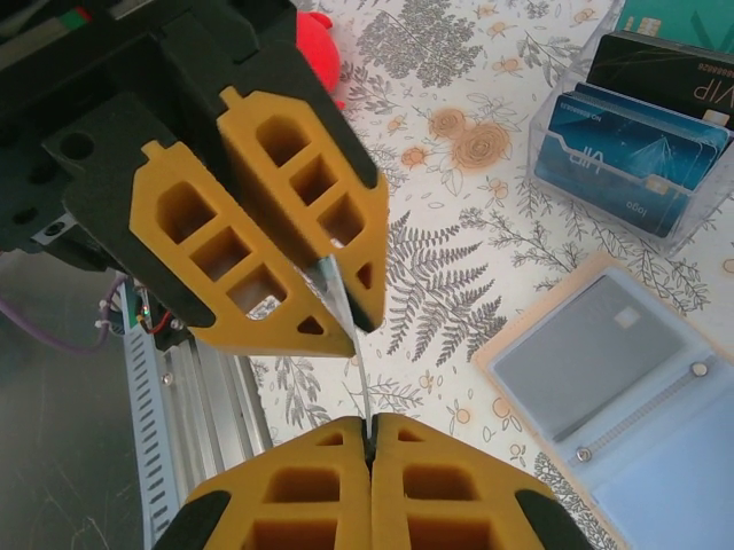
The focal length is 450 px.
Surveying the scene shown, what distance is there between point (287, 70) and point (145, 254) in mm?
51

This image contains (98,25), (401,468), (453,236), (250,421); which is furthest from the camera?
(250,421)

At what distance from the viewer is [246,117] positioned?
0.098m

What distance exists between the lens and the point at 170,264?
0.091 metres

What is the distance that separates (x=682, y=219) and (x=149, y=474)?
0.436 metres

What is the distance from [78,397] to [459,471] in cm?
53.3

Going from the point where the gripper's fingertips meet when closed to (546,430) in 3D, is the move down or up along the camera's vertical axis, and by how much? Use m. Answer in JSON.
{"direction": "down", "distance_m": 0.052}

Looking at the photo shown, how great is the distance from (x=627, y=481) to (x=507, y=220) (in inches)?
6.75

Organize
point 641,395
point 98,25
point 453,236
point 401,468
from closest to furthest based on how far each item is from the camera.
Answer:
point 401,468 → point 98,25 → point 641,395 → point 453,236

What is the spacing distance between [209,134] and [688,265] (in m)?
0.262

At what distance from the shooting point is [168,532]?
2.17 inches

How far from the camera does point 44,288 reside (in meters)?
0.603

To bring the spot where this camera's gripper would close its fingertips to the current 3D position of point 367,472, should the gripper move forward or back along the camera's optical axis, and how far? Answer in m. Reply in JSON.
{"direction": "back", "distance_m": 0.025}

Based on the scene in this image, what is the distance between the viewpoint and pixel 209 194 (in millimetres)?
94

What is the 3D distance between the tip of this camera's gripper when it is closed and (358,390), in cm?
23.3

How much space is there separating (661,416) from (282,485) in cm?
22.6

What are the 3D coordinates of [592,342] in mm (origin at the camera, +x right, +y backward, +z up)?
(125, -251, -38)

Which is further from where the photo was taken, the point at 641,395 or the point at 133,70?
the point at 641,395

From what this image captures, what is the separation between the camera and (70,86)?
88 mm

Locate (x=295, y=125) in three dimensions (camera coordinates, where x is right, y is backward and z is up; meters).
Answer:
(-0.017, -0.104, 0.034)

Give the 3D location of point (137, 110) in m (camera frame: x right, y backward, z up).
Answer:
(-0.048, -0.093, 0.034)

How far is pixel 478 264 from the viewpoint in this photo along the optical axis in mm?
313

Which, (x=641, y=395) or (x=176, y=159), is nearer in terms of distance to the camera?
(x=176, y=159)

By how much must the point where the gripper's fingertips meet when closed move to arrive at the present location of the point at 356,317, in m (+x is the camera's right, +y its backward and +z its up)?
(-0.004, -0.020, 0.023)

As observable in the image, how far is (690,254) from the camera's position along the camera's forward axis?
25.2 centimetres

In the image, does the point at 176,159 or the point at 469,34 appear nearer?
the point at 176,159

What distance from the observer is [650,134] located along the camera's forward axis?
0.786ft
